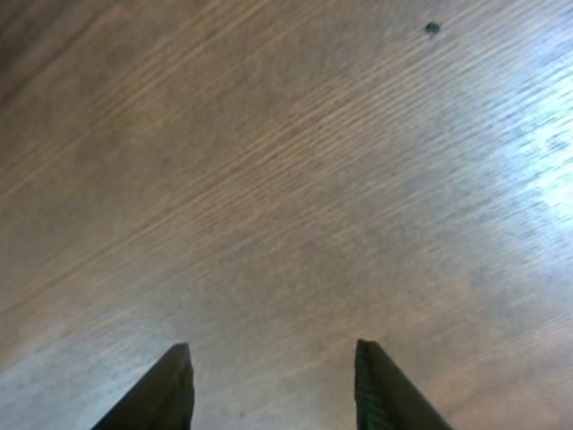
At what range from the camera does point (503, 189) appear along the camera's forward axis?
188mm

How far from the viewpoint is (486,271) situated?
0.676 ft

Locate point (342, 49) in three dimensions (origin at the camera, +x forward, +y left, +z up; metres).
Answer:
(0.162, -0.020, 0.059)

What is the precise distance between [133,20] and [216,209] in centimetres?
7.9

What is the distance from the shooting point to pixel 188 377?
9.0cm

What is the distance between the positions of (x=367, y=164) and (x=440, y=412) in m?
0.150

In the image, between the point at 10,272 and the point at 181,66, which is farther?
the point at 10,272

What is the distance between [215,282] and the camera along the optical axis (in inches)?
8.22

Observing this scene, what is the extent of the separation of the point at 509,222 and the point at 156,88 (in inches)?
6.04

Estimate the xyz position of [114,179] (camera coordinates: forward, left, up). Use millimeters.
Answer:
(185, 72, 15)

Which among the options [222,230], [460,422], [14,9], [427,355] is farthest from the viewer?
[460,422]

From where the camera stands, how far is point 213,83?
0.549ft

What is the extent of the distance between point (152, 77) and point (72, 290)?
0.111m

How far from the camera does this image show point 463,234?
19.8 cm

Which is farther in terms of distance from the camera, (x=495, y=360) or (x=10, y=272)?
(x=495, y=360)

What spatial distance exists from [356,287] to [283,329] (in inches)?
1.63

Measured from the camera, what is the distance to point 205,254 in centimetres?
20.2

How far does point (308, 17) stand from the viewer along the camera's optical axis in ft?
0.516

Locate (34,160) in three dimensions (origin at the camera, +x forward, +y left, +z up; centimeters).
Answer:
(18.1, 10.4, 2.3)

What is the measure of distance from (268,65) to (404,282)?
113 mm

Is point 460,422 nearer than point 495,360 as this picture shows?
No

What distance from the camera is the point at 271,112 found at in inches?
6.80

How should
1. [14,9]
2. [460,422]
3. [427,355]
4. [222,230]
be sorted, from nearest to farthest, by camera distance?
[14,9] → [222,230] → [427,355] → [460,422]
